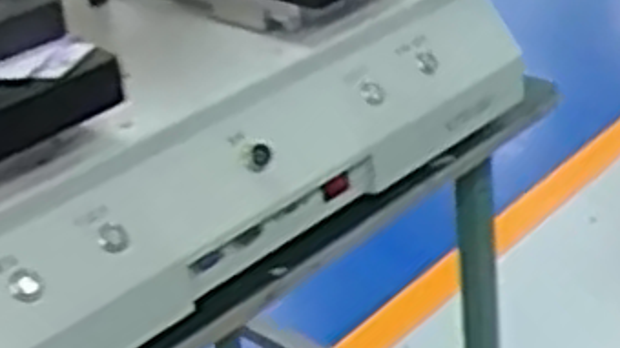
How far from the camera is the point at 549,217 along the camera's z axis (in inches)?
84.26

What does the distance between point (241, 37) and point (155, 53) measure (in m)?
0.070

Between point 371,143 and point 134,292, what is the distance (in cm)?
24.4

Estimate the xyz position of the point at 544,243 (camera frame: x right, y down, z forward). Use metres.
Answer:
(0.429, 0.127, 2.146)

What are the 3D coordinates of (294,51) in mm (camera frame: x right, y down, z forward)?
(-12, -97, 934)

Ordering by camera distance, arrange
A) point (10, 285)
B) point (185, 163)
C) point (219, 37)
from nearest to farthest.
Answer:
point (10, 285) < point (185, 163) < point (219, 37)

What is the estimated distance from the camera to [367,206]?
0.969 meters

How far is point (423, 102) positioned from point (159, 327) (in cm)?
30.0

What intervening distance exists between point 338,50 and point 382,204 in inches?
5.28

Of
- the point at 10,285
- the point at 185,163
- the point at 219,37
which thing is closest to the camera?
the point at 10,285

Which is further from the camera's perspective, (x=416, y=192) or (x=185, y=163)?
(x=416, y=192)

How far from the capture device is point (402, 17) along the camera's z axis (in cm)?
99.2

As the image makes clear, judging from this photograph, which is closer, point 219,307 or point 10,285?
point 10,285

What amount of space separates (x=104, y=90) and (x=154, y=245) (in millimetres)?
118

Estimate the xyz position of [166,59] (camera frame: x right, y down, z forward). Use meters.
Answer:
(-0.113, -0.091, 0.938)

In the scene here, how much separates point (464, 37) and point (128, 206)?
1.123 ft

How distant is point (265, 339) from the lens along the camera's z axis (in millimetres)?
1496

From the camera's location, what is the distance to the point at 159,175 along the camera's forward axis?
85.0 centimetres

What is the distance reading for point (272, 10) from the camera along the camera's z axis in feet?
3.139

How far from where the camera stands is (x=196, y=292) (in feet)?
2.818

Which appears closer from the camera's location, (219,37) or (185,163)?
(185,163)

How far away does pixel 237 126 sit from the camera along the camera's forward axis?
88.5 centimetres

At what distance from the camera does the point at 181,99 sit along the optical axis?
87.9cm
